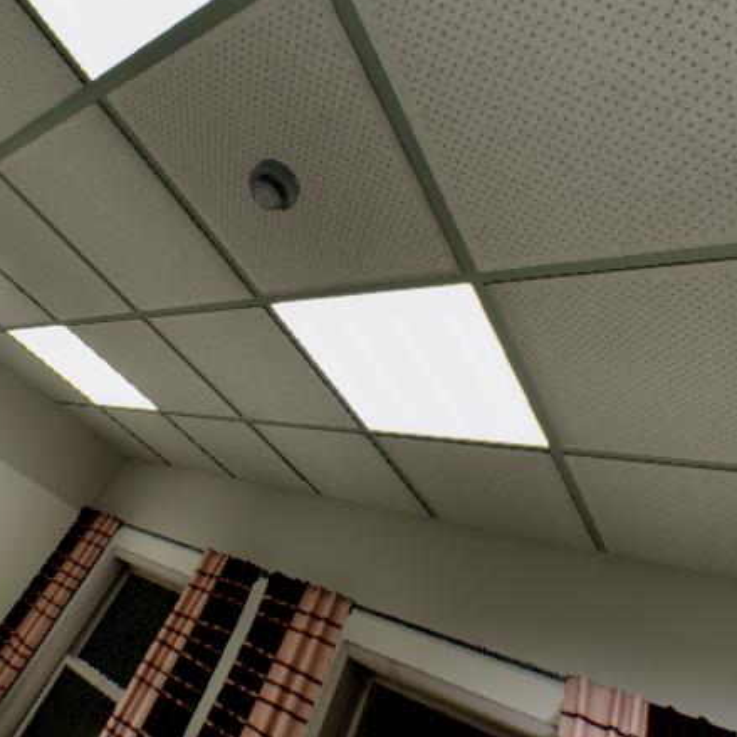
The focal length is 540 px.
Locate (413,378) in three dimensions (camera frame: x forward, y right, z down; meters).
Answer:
(2.36, 0.19, 0.04)

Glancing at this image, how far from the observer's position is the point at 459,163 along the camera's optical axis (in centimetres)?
143

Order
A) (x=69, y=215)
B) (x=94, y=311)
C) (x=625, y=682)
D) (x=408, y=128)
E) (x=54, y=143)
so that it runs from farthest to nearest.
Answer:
(x=94, y=311) > (x=625, y=682) > (x=69, y=215) > (x=54, y=143) > (x=408, y=128)

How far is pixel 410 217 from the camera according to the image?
1.64 meters

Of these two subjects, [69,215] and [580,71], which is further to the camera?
[69,215]

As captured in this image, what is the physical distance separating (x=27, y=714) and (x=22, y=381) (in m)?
2.76

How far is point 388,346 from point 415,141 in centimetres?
96

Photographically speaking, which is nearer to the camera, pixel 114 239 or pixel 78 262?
pixel 114 239

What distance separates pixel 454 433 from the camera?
2602 millimetres

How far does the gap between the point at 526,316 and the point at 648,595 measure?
183 cm

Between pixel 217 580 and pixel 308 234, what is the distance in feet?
9.74

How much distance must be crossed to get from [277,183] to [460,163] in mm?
589

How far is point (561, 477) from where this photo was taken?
2528 mm

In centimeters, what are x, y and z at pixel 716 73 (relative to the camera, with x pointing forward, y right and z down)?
(105, 68, -58)

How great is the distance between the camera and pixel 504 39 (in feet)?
3.74

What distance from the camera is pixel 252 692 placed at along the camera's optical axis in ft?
10.5

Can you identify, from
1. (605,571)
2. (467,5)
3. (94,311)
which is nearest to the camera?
(467,5)

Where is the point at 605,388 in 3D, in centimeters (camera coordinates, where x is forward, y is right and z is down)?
(192, 83, 6)

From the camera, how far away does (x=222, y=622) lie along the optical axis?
3.64m

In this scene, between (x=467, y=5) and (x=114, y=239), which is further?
(x=114, y=239)

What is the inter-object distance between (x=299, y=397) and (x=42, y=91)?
179 cm

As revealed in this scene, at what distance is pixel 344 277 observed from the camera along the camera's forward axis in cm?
199

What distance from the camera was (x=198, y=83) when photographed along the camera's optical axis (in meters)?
1.54
